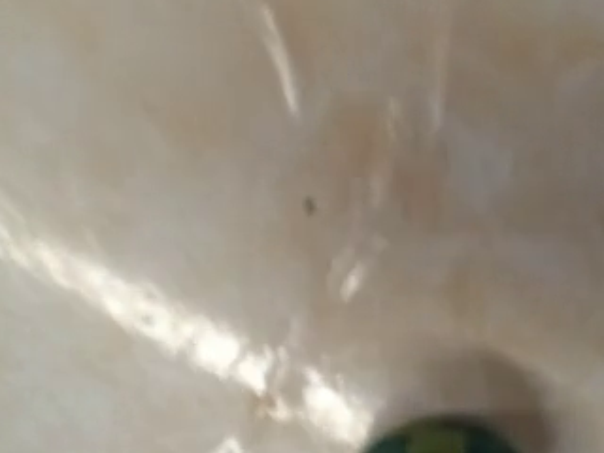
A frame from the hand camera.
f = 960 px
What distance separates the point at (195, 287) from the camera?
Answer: About 0.189 meters.
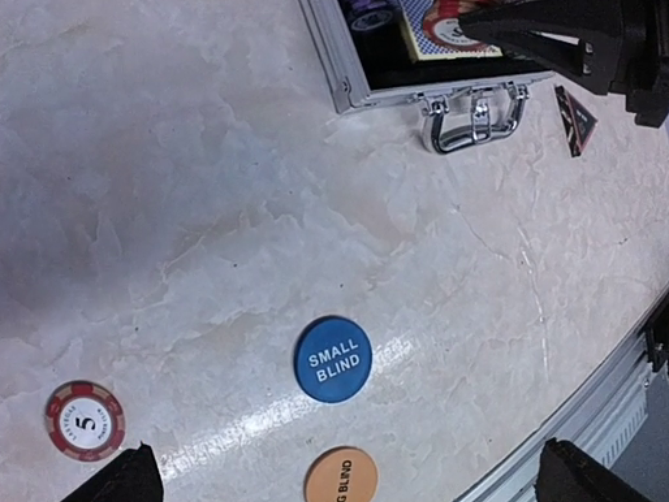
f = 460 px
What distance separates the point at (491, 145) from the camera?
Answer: About 0.331 meters.
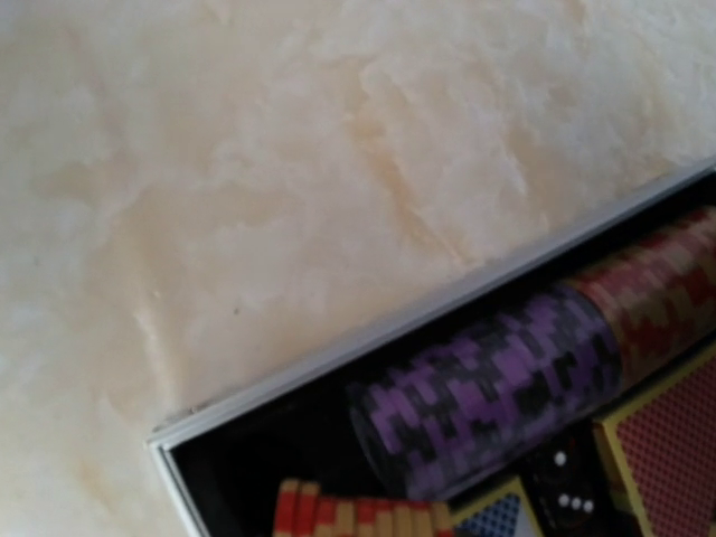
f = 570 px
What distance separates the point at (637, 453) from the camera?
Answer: About 0.165 meters.
